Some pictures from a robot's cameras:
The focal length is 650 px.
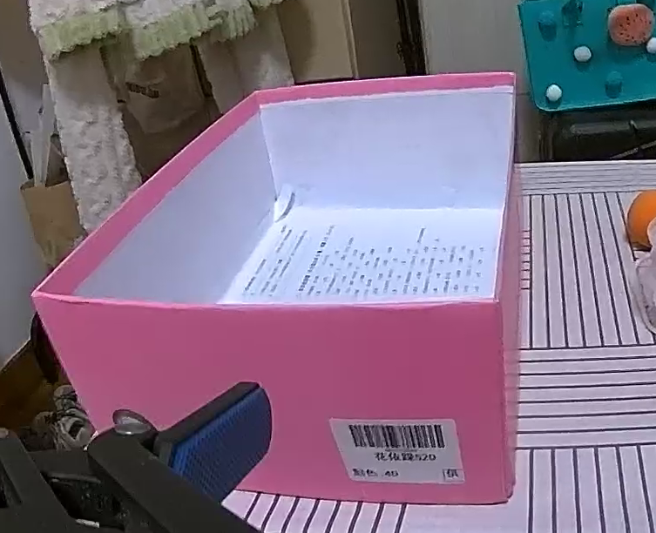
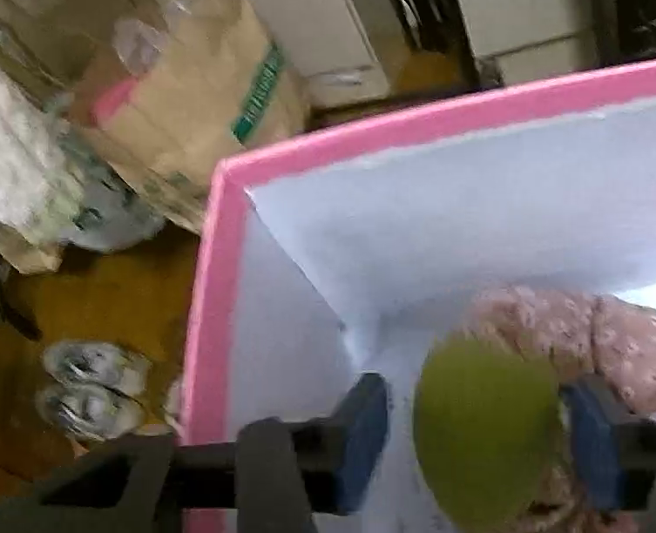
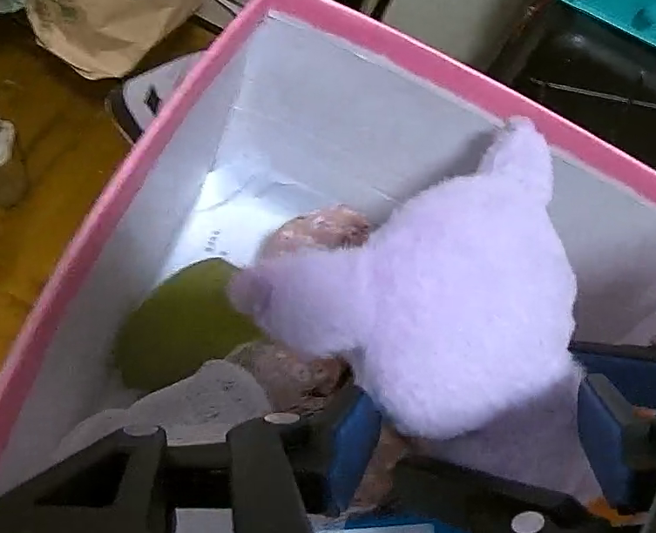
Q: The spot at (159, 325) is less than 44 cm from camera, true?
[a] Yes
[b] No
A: [a] Yes
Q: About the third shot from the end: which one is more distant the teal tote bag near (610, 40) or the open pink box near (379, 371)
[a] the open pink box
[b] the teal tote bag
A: [b] the teal tote bag
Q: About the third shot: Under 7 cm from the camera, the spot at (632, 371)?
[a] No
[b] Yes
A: [a] No
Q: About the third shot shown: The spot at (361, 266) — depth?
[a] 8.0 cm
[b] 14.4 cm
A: [b] 14.4 cm
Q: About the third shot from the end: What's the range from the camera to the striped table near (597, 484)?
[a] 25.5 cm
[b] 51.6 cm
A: [a] 25.5 cm
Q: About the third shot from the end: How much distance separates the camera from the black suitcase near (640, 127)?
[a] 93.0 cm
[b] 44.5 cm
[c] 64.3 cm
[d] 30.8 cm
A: [a] 93.0 cm
